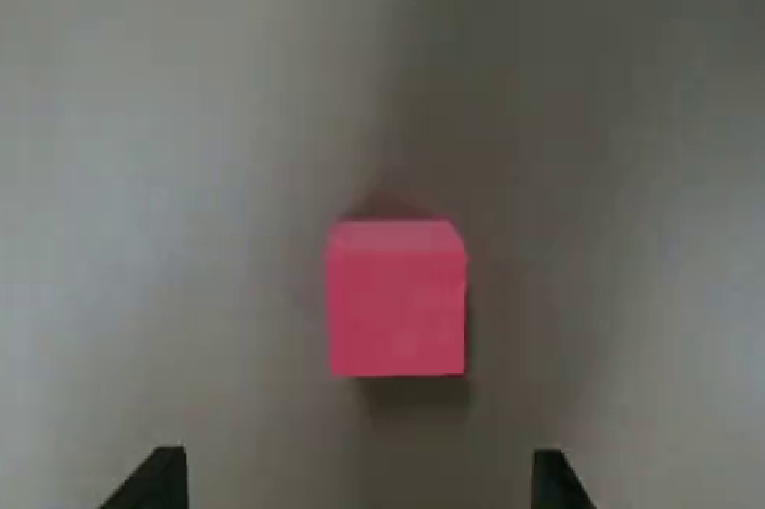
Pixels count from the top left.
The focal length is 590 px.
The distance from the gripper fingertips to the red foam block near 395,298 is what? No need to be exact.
Measured at the fingertips, my distance to the red foam block near 395,298 is 0.10 meters.
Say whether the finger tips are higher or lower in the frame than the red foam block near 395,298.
The finger tips are lower in the frame.
